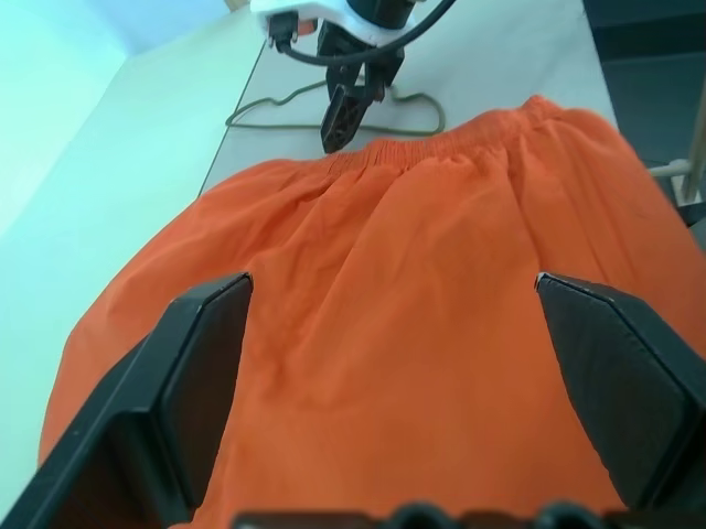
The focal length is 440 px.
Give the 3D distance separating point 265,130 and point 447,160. 25.6 centimetres.
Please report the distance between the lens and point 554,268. 22.5 centimetres.
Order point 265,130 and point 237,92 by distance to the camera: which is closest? Point 265,130.
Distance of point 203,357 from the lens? 7.3 centimetres.
